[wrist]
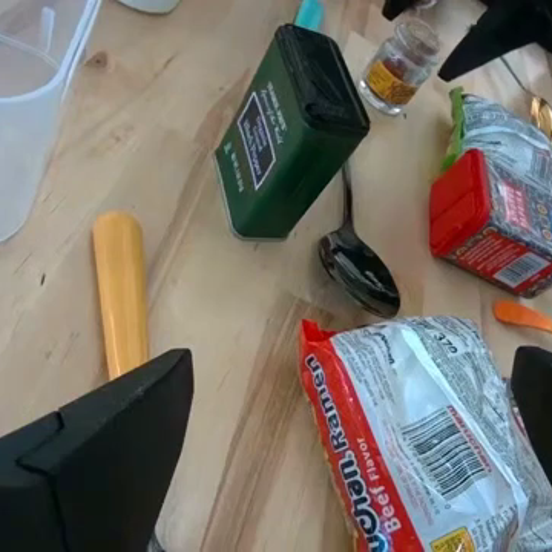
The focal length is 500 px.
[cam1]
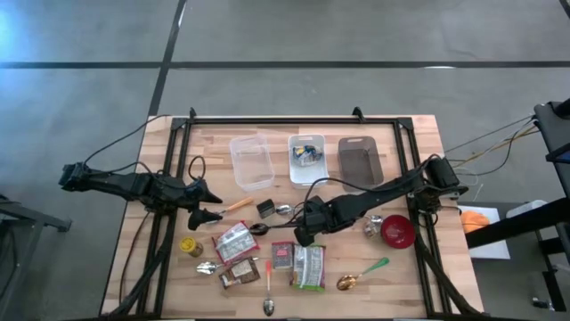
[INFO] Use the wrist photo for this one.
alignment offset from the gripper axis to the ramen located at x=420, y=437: 32 mm to the right / 66 mm down
